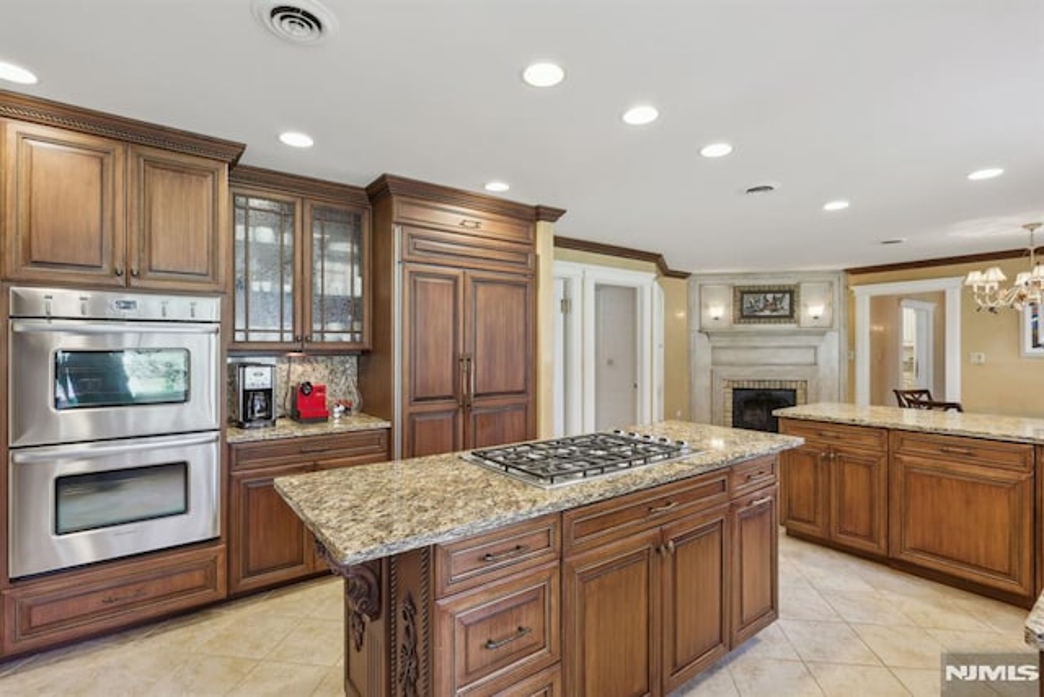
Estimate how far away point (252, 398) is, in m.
2.936
